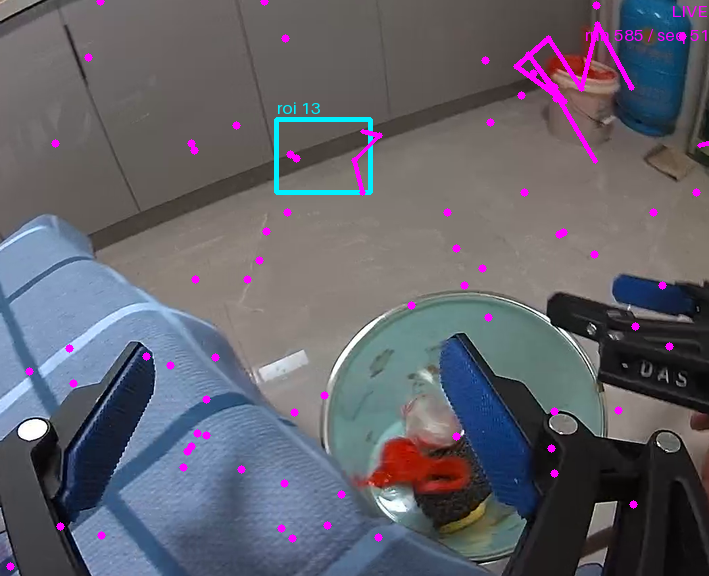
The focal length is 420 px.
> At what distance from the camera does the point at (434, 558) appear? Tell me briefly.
I'd say 14.9cm.
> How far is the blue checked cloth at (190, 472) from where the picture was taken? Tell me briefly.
17.2cm or so.
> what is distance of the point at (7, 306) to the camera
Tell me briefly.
25.6cm or so.
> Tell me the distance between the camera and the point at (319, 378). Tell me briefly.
The point at (319, 378) sits about 78.4cm away.
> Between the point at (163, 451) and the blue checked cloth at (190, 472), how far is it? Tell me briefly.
Close to 2.0cm.
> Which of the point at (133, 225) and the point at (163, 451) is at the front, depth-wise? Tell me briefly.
The nearer one is the point at (163, 451).
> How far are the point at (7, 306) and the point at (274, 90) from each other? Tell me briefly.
I'd say 96.3cm.
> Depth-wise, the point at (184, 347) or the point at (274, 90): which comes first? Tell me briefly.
The point at (184, 347), it seems.
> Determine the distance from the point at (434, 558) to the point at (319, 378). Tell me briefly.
Roughly 64.6cm in a straight line.
